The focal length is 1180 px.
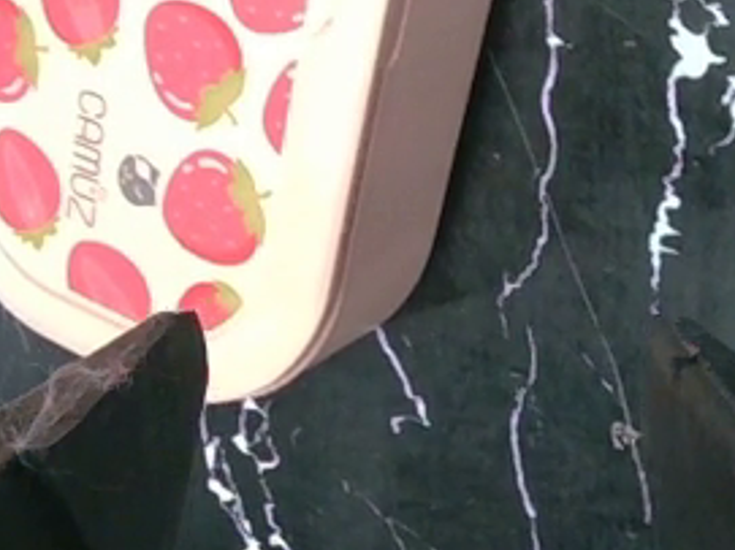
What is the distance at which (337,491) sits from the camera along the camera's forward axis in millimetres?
294

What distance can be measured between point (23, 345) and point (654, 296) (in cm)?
19.0

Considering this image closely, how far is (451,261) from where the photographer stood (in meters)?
0.259

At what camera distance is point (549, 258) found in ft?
0.807

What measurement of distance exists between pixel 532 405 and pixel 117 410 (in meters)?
0.152

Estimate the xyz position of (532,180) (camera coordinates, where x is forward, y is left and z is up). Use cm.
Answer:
(24.3, -3.5, 2.0)

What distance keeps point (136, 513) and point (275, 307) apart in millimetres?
99

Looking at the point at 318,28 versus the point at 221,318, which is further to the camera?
the point at 221,318

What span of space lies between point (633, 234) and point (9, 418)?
0.152 metres

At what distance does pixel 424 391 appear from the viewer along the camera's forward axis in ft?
0.892

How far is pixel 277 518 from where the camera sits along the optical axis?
0.307 m

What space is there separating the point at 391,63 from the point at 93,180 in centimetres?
7.0

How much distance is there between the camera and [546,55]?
234 millimetres

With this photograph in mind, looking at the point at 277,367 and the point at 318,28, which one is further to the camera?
the point at 277,367

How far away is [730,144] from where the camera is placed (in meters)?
0.218

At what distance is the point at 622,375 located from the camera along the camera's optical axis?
9.58 inches

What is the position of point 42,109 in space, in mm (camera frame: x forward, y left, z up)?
(242, 65, 34)

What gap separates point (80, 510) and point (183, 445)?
3.5cm

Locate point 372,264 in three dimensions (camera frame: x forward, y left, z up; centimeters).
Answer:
(22.8, -0.2, 0.2)

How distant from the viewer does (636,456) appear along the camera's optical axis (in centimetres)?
24.7
